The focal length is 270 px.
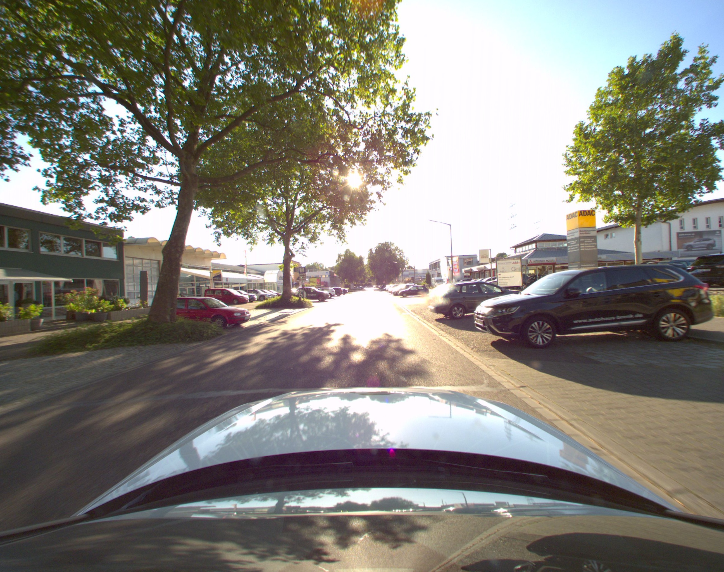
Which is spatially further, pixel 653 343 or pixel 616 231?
pixel 616 231

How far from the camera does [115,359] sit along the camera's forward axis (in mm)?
6882

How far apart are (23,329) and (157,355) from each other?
9.95 meters

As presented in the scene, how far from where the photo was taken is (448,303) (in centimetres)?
1133

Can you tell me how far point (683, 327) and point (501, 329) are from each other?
3.64 metres

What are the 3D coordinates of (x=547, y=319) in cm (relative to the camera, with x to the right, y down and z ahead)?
(400, 77, 598)

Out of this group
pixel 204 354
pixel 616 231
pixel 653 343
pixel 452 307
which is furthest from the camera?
pixel 616 231

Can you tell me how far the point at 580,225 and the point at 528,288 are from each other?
48.8 ft

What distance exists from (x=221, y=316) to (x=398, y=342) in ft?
27.6

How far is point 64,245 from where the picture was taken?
69.9 ft

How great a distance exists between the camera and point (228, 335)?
33.6 feet

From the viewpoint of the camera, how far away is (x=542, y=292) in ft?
20.6

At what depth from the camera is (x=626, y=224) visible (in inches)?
724

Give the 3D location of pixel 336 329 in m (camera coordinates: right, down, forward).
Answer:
(-1.13, 1.65, 10.03)

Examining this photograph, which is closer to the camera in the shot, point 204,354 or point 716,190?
point 204,354

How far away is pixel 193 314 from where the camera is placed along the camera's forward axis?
38.7 feet

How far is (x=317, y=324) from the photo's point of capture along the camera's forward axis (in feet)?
39.7

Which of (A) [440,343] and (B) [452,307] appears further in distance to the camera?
(B) [452,307]

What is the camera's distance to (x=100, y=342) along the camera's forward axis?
319 inches

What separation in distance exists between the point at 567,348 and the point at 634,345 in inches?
52.1

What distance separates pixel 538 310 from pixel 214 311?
472 inches

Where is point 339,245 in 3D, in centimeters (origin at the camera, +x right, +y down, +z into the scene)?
(-261, -363, 2576)

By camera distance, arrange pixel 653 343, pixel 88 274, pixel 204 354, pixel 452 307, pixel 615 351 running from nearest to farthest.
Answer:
pixel 615 351
pixel 653 343
pixel 204 354
pixel 452 307
pixel 88 274
